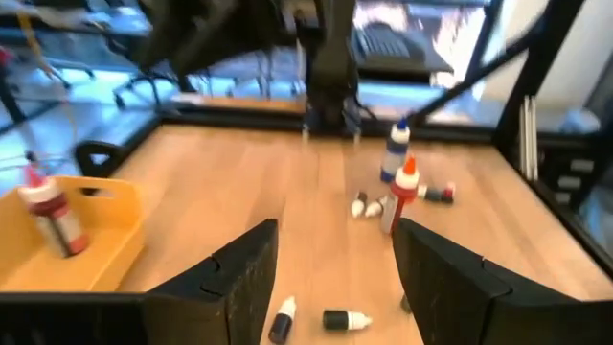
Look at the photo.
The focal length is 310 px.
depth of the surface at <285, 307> Roughly 31.6 cm from the viewpoint.
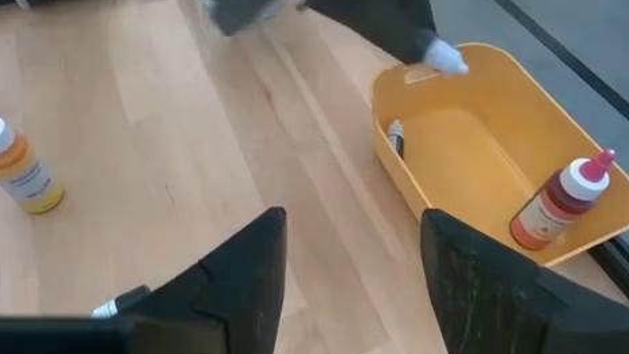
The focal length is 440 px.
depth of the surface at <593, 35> Roughly 188.9 cm from the viewpoint.
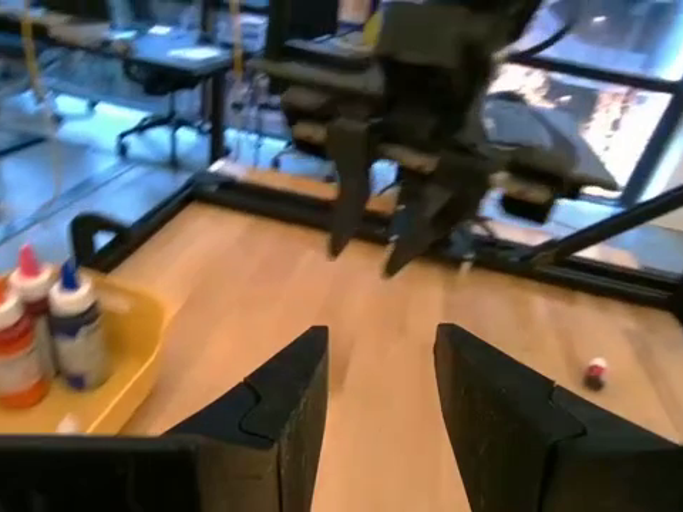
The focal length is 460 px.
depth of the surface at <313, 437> Roughly 7.9 cm from the viewpoint.
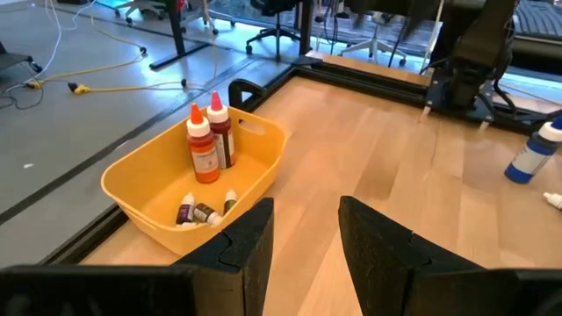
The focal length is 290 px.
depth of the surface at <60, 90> Roughly 235.2 cm from the viewpoint.
